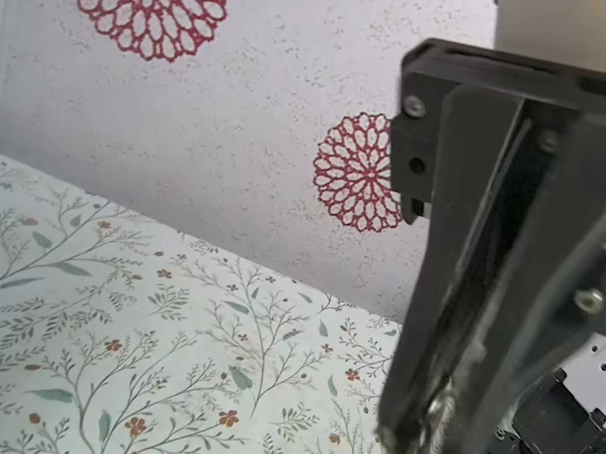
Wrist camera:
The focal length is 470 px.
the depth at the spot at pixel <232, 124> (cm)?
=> Measured from the camera, the spot at pixel <232, 124> is 70.4 cm away.
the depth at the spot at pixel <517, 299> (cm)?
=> Measured from the camera, the spot at pixel <517, 299> is 8.8 cm away.
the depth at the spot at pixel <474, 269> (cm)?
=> Measured from the camera, the spot at pixel <474, 269> is 9.8 cm away.
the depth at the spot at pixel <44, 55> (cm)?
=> Measured from the camera, the spot at pixel <44, 55> is 72.2 cm away.
